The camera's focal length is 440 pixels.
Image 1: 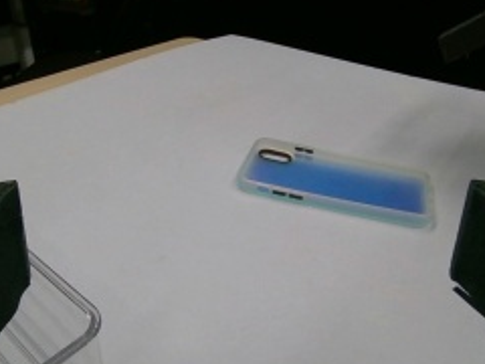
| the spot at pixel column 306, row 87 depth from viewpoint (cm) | 54.9 |
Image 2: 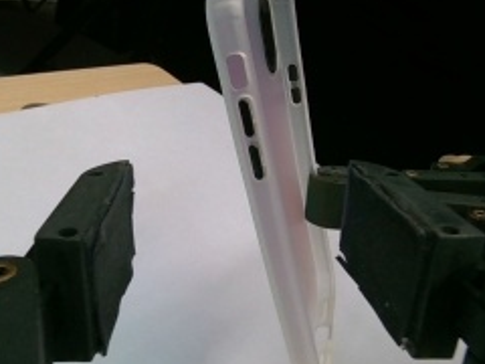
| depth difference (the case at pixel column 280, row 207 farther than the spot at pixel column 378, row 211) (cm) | 4.4 |
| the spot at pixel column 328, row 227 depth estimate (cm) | 20.1 |
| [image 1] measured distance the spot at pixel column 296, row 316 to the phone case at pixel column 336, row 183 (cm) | 14.9 |
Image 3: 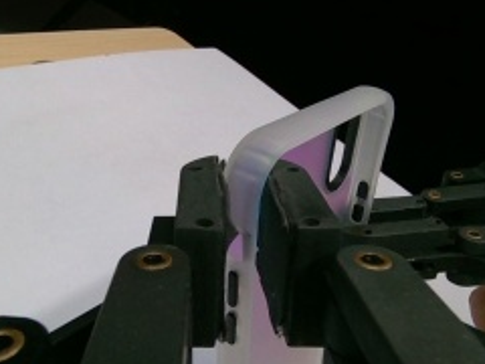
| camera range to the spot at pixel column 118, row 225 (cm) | 31.7 |
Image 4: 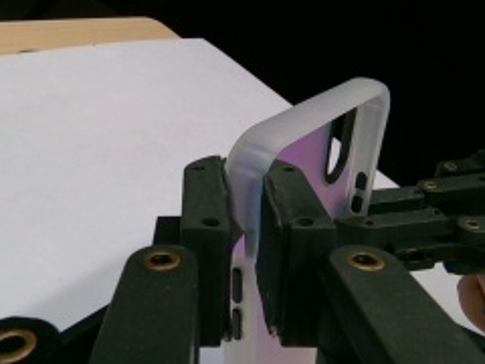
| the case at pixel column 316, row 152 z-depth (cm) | 14.5 |
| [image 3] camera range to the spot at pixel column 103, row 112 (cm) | 41.4 |
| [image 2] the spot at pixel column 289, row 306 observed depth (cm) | 15.1 |
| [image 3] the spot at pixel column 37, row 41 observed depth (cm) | 50.0 |
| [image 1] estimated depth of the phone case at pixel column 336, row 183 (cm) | 36.7 |
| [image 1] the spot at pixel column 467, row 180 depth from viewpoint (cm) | 38.4 |
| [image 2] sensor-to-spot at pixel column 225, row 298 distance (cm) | 34.0 |
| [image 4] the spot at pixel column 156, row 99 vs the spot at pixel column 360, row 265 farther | spot at pixel column 156, row 99 |
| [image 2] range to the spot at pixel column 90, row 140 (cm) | 43.0 |
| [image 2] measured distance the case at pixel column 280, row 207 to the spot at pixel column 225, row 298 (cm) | 21.9 |
